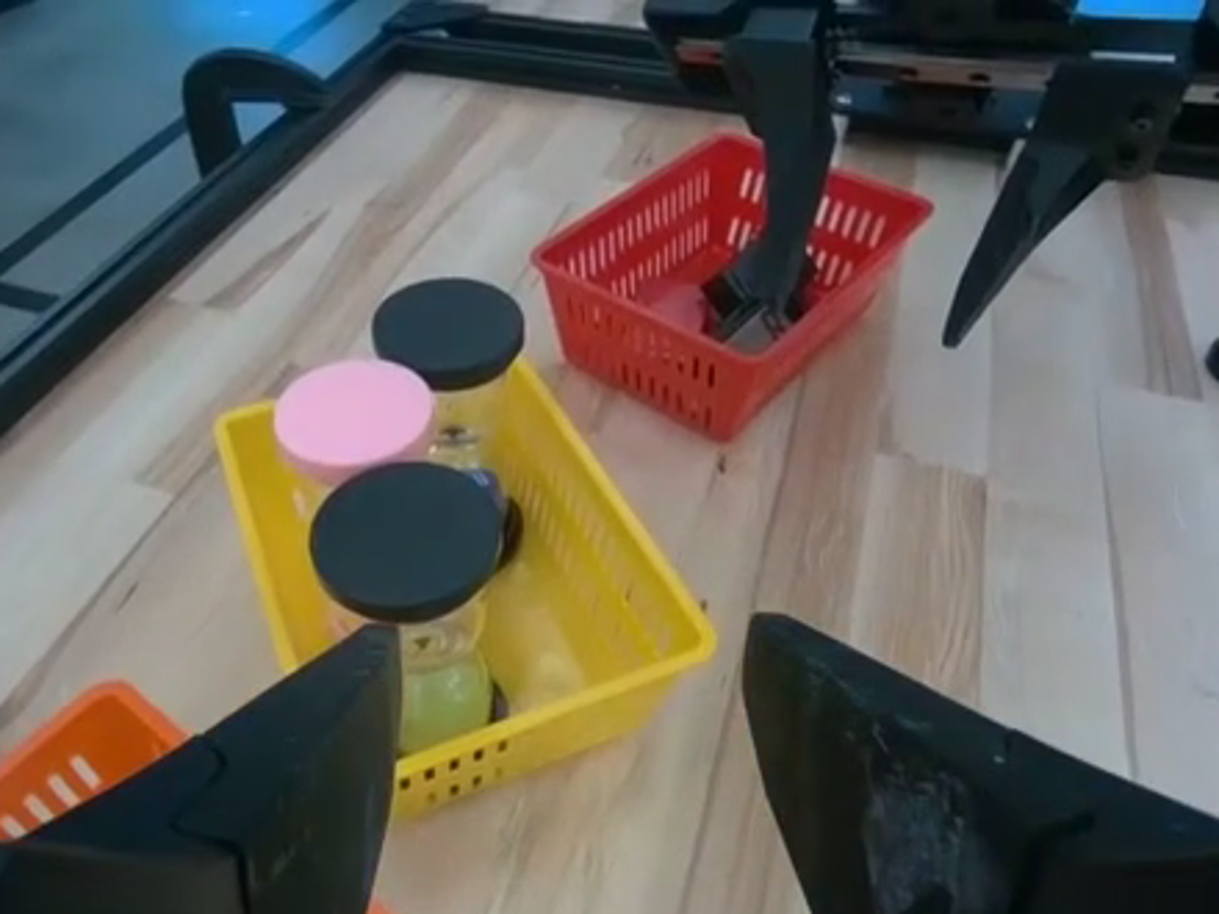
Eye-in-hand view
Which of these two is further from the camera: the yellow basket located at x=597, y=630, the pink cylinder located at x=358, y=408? the yellow basket
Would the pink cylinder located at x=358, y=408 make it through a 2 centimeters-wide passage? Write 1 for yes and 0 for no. 0
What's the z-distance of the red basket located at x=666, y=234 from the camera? around 44.2 centimeters
